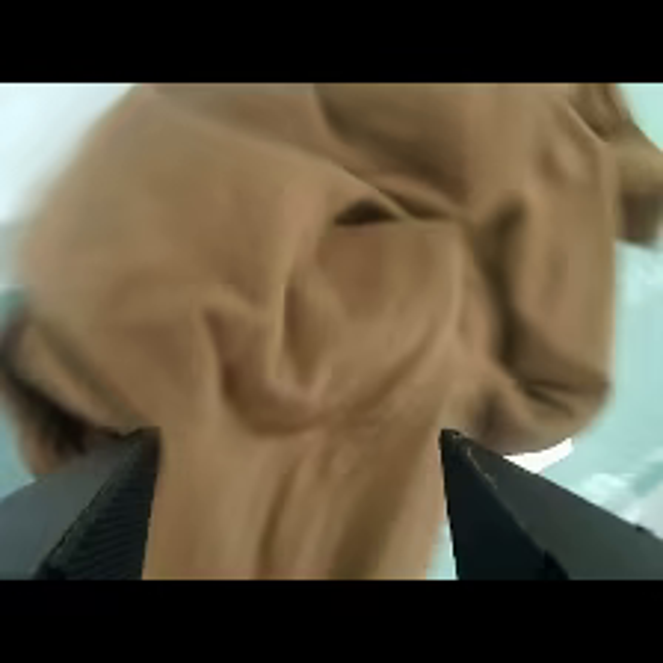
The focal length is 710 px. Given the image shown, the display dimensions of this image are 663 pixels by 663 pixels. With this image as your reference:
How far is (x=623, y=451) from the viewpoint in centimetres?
42.8

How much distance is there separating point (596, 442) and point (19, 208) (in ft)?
1.095

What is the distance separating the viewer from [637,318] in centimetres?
42.7

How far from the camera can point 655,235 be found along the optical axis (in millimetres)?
423

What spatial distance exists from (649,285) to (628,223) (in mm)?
44

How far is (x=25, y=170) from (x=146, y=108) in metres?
0.050

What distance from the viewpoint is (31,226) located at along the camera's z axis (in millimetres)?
259

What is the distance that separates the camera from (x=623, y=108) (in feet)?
1.282

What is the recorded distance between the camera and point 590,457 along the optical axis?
415mm

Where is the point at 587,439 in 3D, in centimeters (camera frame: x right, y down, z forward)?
(16.2, 5.6, 41.3)

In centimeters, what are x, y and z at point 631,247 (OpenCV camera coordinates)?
(19.1, -5.7, 42.0)

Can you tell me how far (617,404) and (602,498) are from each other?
0.057 m

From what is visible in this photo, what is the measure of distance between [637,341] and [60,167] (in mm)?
339

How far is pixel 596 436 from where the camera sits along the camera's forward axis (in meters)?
0.416

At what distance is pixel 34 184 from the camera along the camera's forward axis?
262 mm

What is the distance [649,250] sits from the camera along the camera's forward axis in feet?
1.403

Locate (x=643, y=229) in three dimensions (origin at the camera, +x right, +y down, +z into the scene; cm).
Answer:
(19.7, -6.7, 41.7)
